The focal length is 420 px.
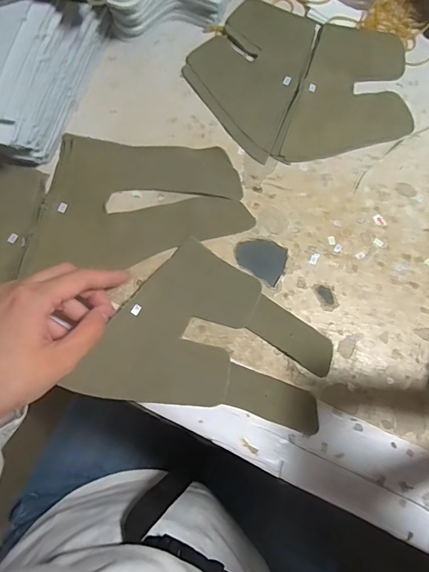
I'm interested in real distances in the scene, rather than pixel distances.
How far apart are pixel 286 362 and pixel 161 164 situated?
0.196m

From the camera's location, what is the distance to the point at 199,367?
12.53 inches

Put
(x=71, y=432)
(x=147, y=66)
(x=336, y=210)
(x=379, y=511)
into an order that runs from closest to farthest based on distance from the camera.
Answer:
(x=379, y=511)
(x=336, y=210)
(x=147, y=66)
(x=71, y=432)

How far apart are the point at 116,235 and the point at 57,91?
0.399 ft

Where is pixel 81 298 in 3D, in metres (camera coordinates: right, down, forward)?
(-0.098, 0.009, 0.312)

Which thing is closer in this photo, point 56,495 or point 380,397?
point 380,397

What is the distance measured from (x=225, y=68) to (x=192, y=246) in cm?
18.0

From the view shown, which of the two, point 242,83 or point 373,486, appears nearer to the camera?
point 373,486

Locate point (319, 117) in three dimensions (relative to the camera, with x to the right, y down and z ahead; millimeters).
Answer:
(95, -152, 380)

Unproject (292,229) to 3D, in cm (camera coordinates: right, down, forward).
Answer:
(6.6, -4.7, 35.4)

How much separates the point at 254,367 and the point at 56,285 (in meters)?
0.154

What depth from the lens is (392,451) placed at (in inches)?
12.07

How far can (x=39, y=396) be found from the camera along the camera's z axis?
0.262 metres

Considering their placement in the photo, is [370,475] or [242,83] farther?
[242,83]

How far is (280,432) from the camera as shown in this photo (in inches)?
12.16

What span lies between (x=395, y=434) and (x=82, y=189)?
31.1 centimetres

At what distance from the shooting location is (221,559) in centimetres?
35.0

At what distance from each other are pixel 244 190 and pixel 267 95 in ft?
0.317

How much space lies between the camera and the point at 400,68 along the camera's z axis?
0.391 meters

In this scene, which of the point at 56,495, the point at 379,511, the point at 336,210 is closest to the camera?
the point at 379,511

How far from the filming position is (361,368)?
12.71 inches

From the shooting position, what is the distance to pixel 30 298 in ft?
0.847

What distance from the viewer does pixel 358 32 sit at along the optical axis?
1.319 feet
